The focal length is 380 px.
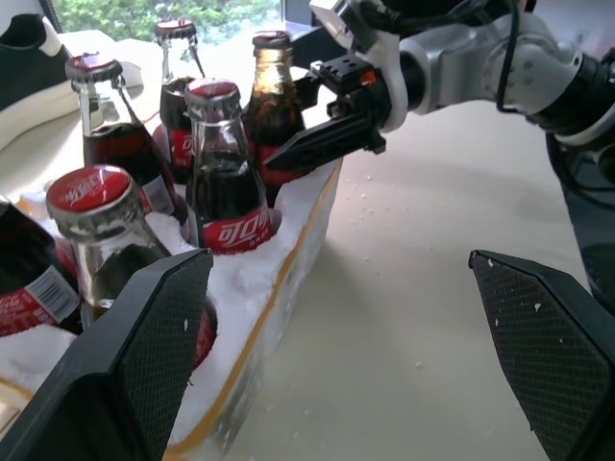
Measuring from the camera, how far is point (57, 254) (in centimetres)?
18.9

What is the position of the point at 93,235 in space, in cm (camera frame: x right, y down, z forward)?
(-7.3, 0.1, 12.9)

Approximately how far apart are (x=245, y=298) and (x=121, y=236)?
0.078 m

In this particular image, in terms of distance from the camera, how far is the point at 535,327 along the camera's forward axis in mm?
74

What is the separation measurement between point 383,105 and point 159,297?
0.229 m

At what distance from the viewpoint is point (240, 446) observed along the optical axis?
0.748 ft

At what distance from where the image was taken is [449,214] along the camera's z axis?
1.301ft

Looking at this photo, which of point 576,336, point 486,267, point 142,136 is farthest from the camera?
point 142,136

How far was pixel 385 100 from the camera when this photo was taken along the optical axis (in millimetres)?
260

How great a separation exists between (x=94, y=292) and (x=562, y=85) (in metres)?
0.322

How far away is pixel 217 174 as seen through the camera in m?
0.201

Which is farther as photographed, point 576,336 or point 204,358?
point 204,358

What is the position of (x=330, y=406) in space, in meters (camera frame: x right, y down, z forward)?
(0.015, 0.115, 0.248)

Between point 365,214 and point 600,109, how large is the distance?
0.679 ft

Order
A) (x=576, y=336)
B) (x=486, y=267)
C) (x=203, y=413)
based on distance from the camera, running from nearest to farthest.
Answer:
(x=576, y=336) < (x=486, y=267) < (x=203, y=413)

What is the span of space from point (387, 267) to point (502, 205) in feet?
0.567

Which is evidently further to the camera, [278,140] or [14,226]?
[278,140]

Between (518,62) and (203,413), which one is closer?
(203,413)

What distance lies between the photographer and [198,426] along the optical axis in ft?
0.506

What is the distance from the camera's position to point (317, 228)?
0.290m

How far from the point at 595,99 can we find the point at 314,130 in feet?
0.695

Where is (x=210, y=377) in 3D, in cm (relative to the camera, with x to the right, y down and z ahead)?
(-4.3, 6.5, 16.8)

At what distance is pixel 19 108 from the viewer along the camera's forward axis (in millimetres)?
441
